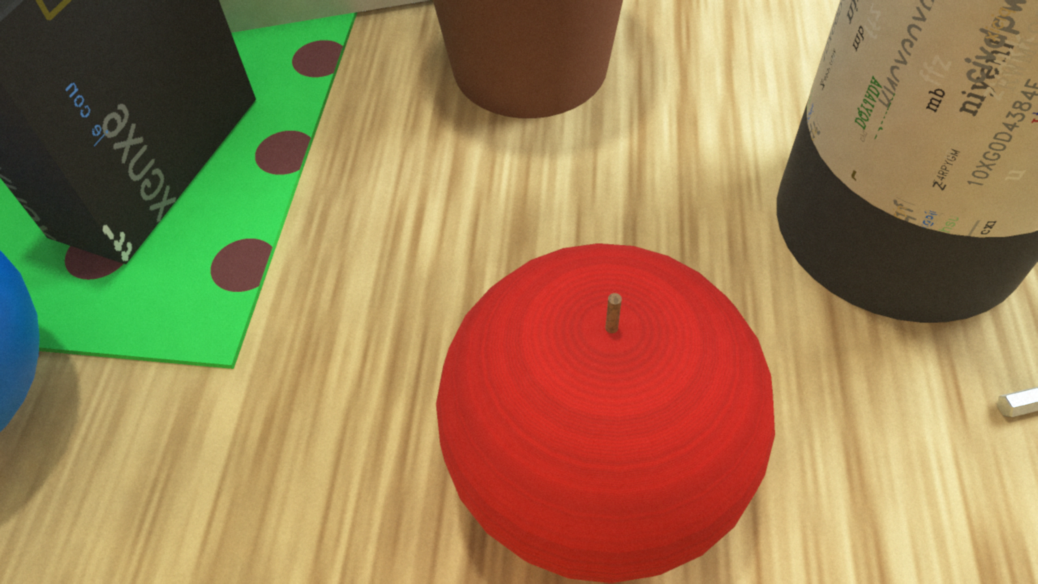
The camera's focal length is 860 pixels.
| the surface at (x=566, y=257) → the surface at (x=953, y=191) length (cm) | 9.6 |
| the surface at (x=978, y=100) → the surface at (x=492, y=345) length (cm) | 11.6 |
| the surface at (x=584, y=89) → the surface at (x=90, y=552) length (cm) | 20.3 |
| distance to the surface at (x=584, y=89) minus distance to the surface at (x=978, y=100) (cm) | 11.2 |
